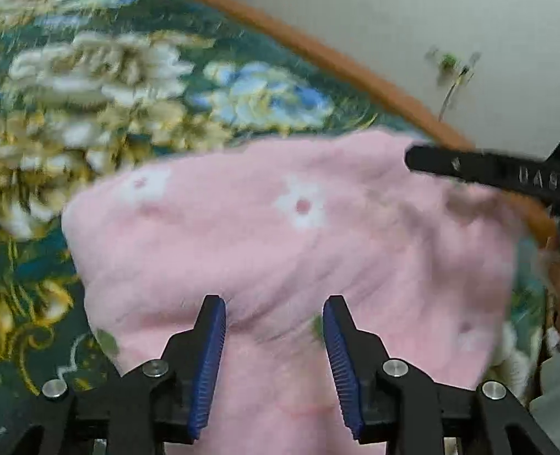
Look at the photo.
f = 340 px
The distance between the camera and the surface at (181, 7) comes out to 66.5 centimeters.
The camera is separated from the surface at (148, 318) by 13.1 centimeters.
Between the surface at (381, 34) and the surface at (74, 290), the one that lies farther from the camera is the surface at (381, 34).
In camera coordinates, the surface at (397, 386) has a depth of 7.2 centimeters.
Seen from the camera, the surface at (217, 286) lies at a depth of 14.1 centimeters.
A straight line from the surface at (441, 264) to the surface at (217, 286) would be 15.2 centimeters long.
